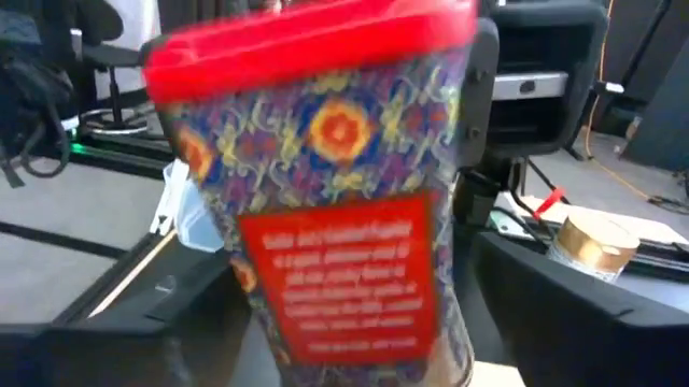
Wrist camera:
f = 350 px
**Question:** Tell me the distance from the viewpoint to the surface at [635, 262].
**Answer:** The camera is 47.4 cm from the surface at [635, 262].

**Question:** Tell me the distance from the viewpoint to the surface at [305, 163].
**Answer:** The camera is 5.9 cm from the surface at [305, 163].

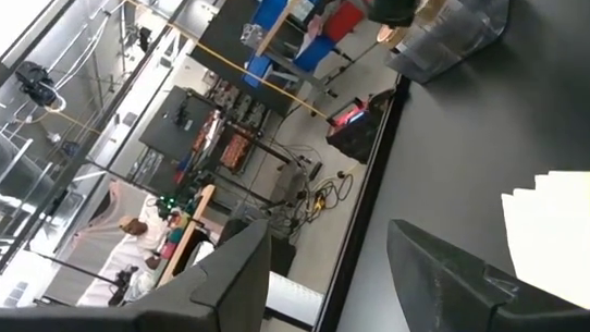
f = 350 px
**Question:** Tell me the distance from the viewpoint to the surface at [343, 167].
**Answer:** The camera is 291.3 cm from the surface at [343, 167].

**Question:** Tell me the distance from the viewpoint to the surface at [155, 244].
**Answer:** The camera is 324.6 cm from the surface at [155, 244].

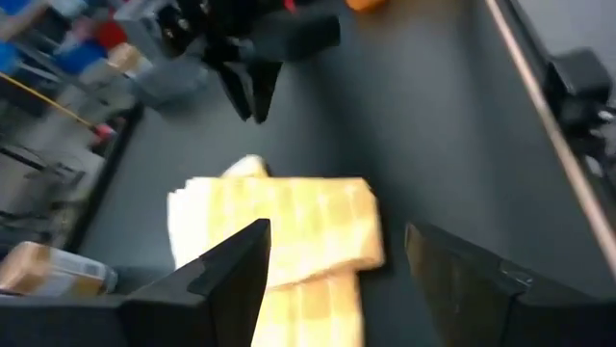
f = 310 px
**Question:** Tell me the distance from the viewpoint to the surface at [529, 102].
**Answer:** The camera is 29.4 cm from the surface at [529, 102].

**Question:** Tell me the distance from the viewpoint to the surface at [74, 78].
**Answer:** The camera is 321.1 cm from the surface at [74, 78].

